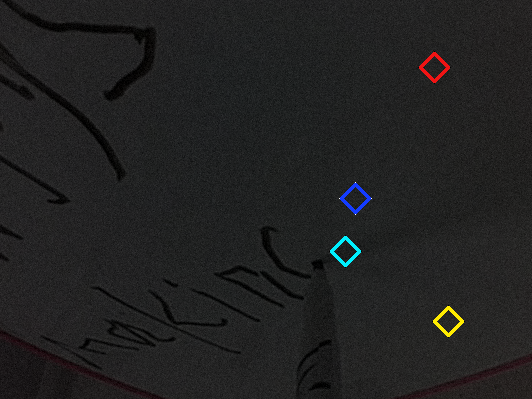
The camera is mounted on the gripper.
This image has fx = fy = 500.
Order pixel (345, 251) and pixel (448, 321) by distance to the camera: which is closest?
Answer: Pixel (345, 251).
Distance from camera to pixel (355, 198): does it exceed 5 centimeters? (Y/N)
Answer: Y.
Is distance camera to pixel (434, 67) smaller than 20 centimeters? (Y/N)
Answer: Y.
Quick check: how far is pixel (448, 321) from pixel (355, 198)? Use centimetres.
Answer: 8.1 centimeters.
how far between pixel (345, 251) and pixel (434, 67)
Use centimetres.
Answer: 6.6 centimeters.
